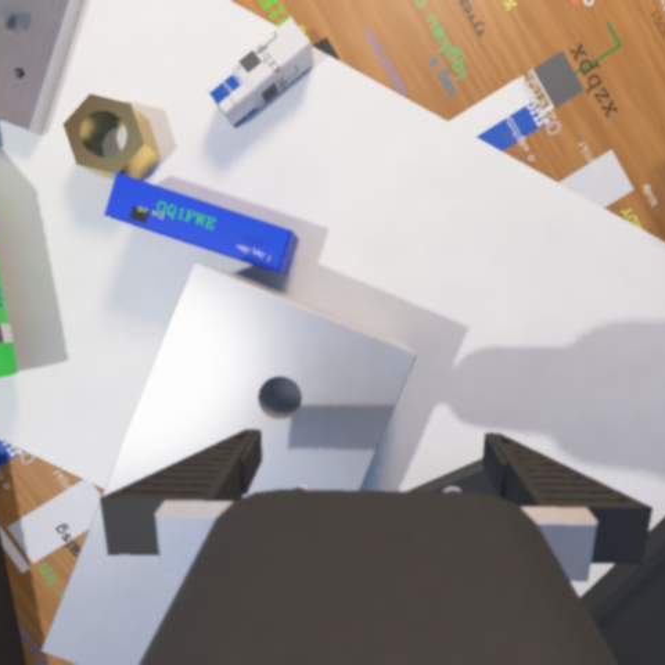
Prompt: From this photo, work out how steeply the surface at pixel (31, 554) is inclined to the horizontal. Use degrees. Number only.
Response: 0

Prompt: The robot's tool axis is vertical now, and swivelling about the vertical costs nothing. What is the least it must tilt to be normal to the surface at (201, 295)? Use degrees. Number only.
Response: 0

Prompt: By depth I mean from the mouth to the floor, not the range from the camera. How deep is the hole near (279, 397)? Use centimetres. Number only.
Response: 2.4

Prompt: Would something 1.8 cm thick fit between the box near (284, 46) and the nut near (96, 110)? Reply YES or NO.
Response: YES

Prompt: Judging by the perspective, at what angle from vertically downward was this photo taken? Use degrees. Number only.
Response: 5

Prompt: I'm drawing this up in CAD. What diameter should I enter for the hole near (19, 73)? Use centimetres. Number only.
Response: 0.5

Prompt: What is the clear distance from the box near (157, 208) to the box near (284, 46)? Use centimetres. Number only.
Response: 4.1

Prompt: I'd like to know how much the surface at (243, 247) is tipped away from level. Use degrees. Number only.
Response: 0

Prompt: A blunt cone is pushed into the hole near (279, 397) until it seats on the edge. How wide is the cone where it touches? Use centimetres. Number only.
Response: 1.7

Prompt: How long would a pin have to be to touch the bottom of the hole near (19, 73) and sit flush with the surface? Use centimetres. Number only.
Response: 0.5

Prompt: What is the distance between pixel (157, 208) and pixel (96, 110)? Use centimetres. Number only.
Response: 5.5

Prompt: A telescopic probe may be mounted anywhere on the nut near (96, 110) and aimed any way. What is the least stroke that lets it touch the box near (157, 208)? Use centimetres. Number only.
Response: 0.5

